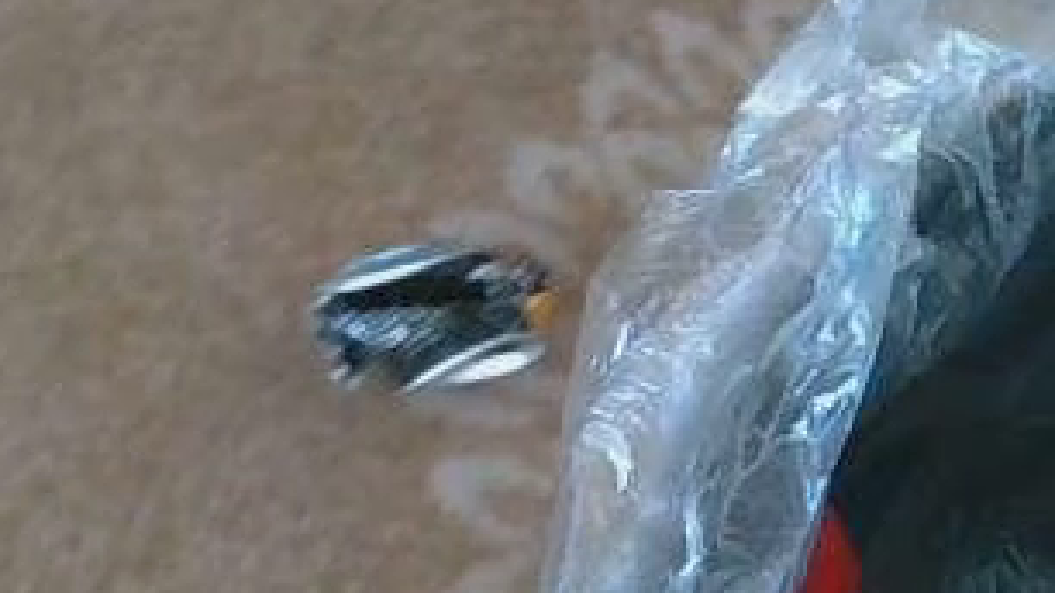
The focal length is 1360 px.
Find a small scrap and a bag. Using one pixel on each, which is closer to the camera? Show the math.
Small scrap: at (432, 315), depth ≈ 43.5 cm
Bag: at (808, 270), depth ≈ 16.7 cm
Depths: 16.7 < 43.5
Closer to the camera: bag
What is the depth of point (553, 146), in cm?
53.1
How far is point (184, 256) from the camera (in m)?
0.487
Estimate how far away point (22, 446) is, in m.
0.452
